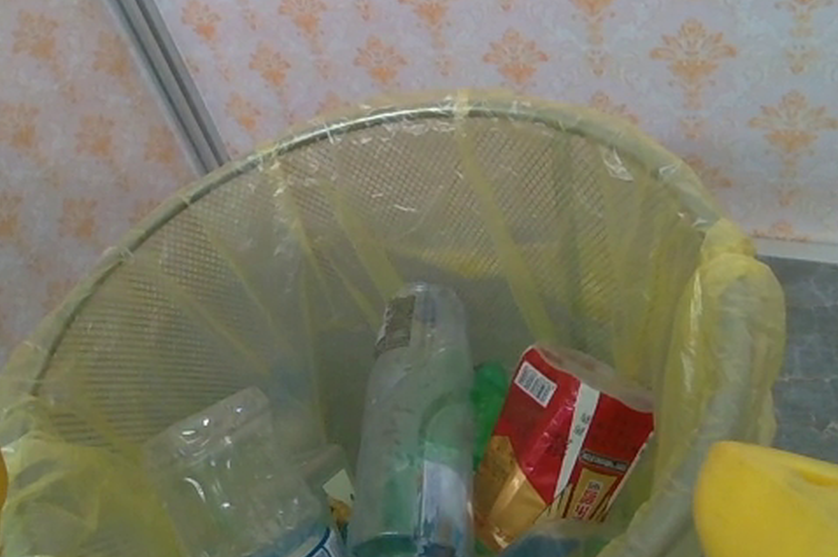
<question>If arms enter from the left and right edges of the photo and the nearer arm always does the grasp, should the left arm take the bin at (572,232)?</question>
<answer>No.</answer>
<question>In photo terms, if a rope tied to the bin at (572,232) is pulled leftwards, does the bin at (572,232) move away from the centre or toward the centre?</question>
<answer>Toward the centre.</answer>
